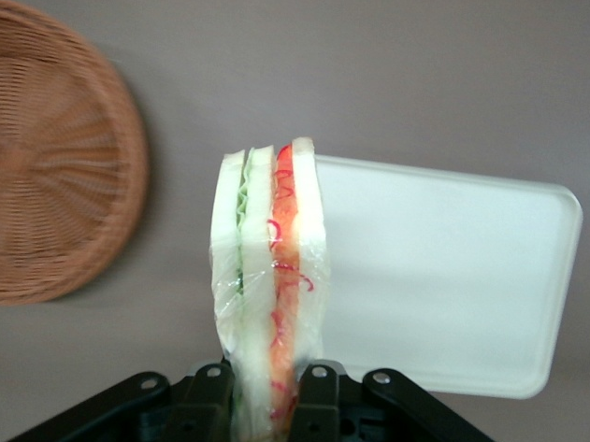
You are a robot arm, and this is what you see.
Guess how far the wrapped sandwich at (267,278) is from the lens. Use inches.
5.1 inches.

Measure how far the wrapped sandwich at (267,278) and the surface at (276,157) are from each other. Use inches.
2.3 inches.

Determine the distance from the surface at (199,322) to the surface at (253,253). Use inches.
13.3 inches.

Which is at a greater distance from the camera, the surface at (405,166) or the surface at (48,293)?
The surface at (405,166).

